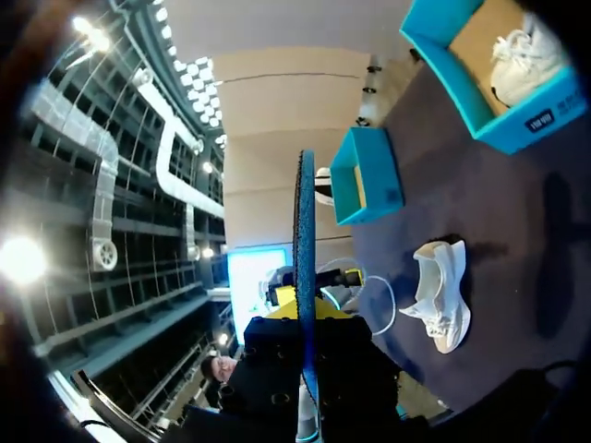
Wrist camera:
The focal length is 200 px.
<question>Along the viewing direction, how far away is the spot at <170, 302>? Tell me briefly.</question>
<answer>It's 15 feet away.</answer>
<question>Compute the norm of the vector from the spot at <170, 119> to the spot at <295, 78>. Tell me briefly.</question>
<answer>Just about 14 feet.</answer>
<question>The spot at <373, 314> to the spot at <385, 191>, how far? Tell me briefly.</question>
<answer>My estimate is 2 feet.</answer>
